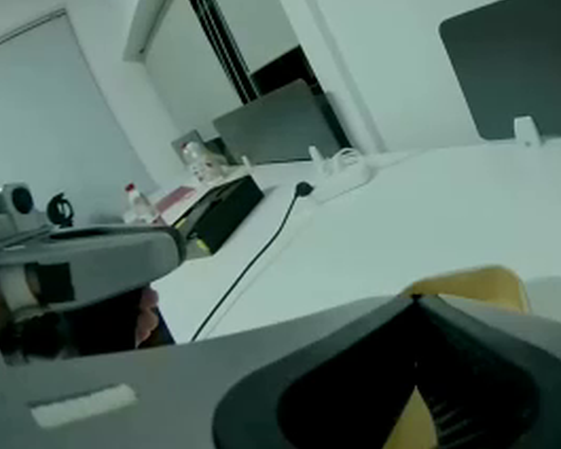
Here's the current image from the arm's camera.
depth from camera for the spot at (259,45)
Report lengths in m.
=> approx. 1.264 m
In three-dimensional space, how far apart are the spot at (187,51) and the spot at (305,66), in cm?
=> approx. 98.1 cm
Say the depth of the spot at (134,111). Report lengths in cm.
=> approx. 253.7 cm
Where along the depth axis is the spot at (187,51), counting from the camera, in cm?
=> approx. 175.3 cm
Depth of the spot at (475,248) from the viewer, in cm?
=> approx. 34.6 cm
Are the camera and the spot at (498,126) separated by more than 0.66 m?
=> nope
